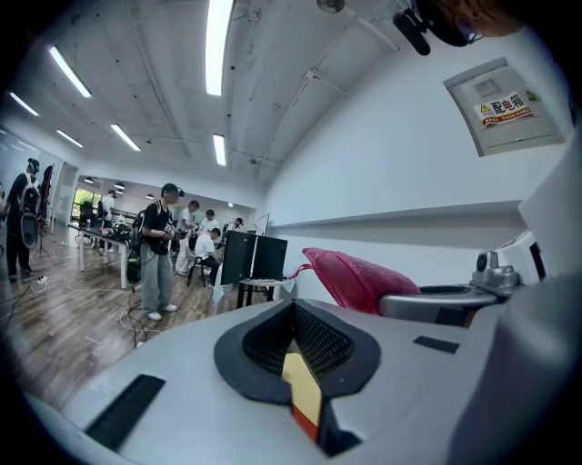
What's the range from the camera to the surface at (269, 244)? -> Approximately 1.51 m
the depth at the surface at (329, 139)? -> Approximately 1.48 m
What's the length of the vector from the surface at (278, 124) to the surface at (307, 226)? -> Approximately 2.08 m
